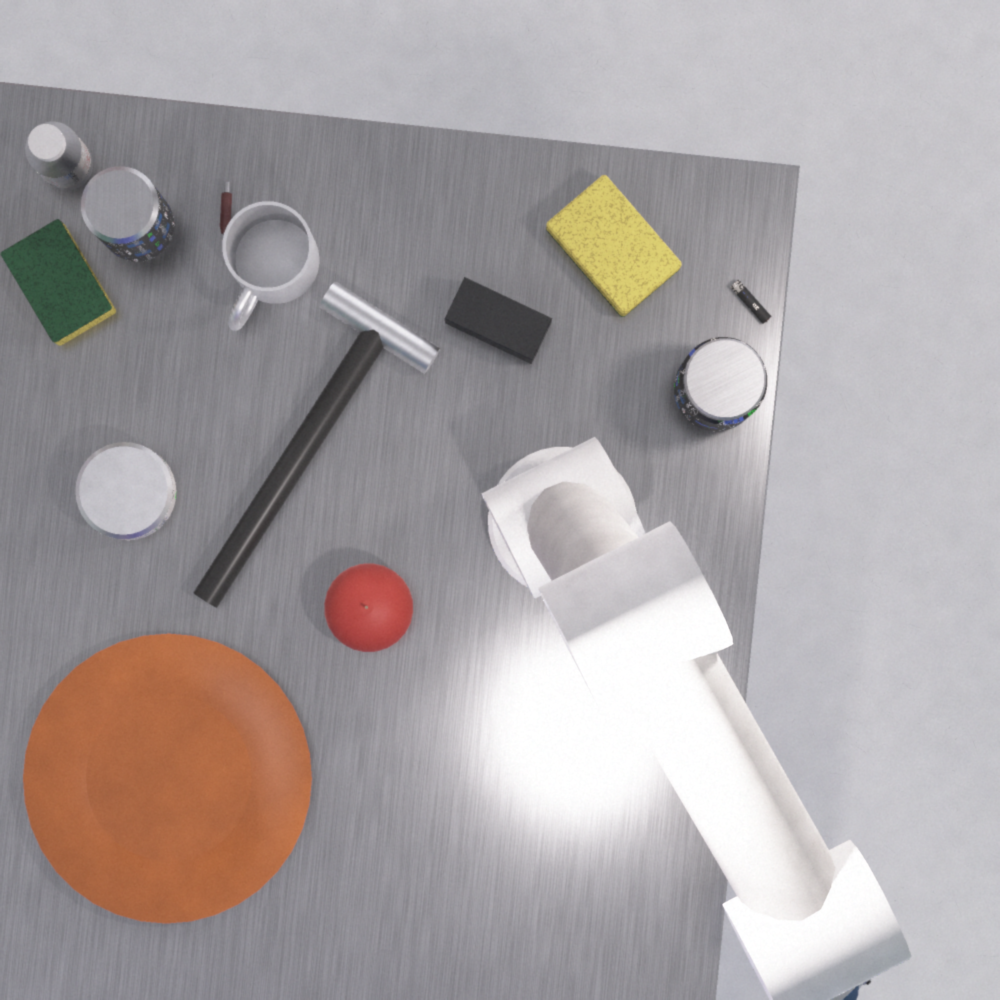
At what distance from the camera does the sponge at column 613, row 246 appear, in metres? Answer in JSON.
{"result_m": 2.43}
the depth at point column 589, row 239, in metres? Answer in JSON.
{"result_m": 2.43}
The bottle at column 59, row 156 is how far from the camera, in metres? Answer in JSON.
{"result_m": 2.36}
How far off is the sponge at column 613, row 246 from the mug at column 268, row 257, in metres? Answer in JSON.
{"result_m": 0.31}
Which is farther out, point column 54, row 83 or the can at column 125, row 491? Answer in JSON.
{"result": "point column 54, row 83"}
